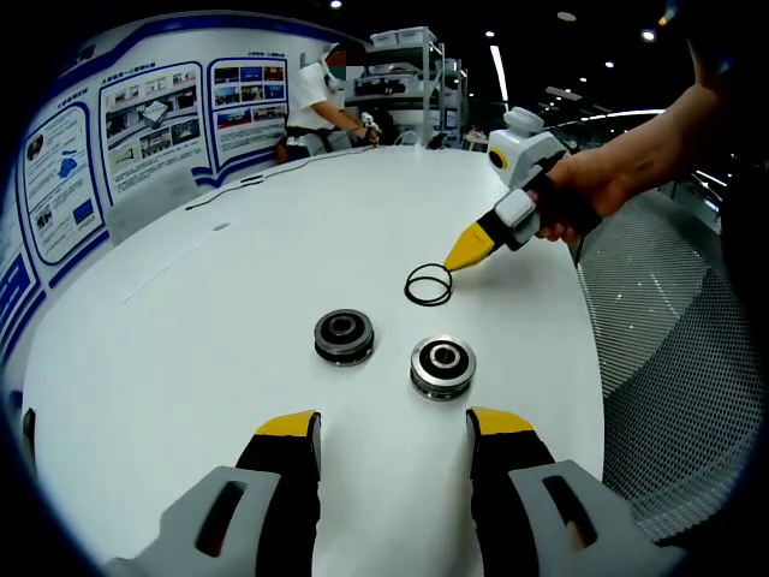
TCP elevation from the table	3 cm
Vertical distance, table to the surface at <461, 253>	4 cm
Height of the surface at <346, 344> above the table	2 cm
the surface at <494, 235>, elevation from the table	6 cm
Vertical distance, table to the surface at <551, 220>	7 cm
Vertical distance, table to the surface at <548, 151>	14 cm
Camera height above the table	14 cm
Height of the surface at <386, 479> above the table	0 cm
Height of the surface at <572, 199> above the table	10 cm
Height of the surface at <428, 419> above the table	0 cm
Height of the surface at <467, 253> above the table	4 cm
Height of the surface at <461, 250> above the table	4 cm
